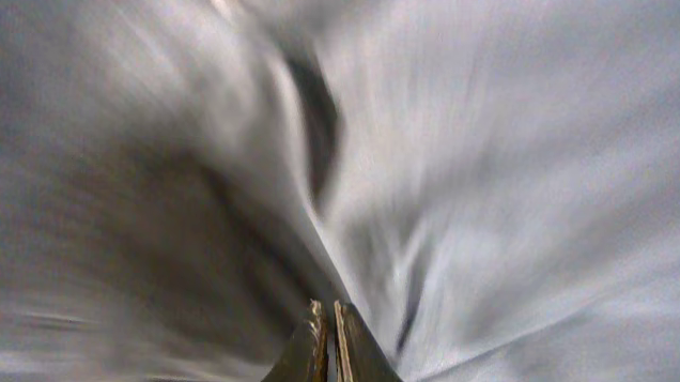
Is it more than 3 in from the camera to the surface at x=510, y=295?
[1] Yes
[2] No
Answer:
[1] Yes
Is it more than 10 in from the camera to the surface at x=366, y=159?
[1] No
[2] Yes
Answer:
[1] No
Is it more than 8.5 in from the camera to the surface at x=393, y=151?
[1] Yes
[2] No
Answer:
[2] No
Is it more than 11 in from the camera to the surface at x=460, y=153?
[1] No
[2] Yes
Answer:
[1] No
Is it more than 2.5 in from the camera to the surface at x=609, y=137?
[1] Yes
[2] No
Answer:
[1] Yes
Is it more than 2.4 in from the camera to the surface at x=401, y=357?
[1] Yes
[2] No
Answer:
[1] Yes
